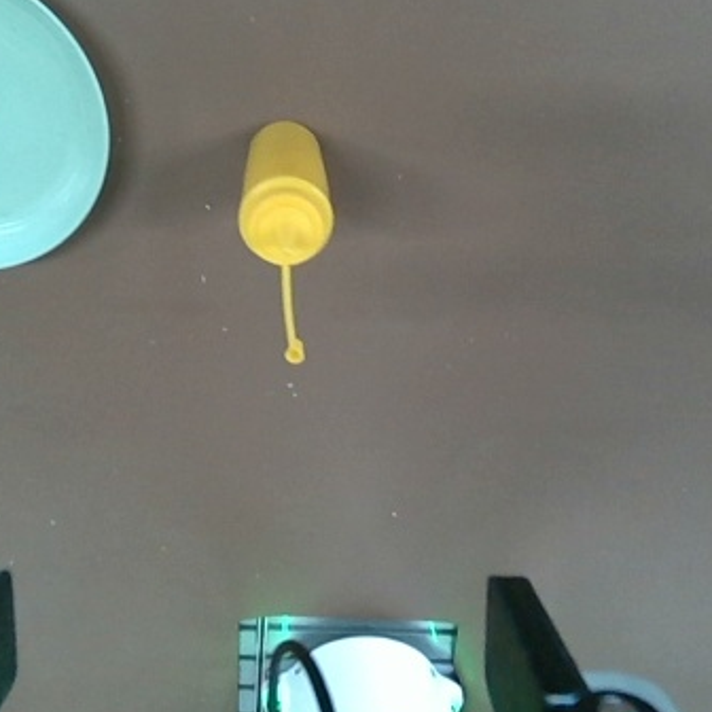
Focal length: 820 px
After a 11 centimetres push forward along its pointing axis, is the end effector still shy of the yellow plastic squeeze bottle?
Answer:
yes
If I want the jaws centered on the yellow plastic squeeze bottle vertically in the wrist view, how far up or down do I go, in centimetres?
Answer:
up by 7.0
